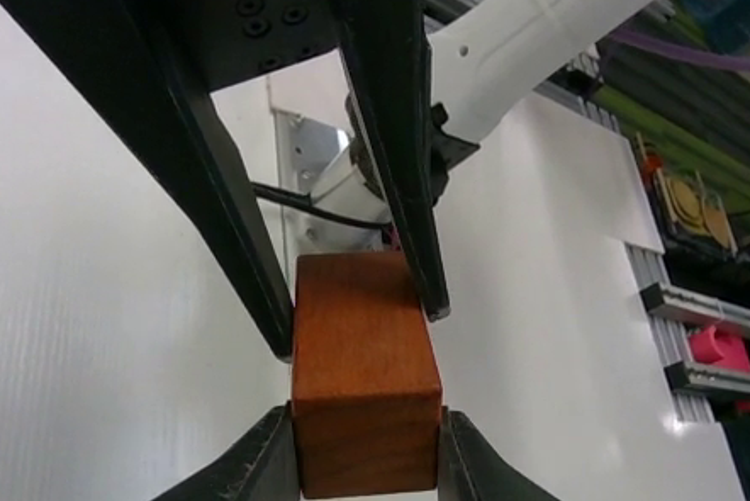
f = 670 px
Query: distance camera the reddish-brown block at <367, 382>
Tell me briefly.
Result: The camera is separated from the reddish-brown block at <367, 382> by 13.3 cm.
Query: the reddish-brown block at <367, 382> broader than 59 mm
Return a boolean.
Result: false
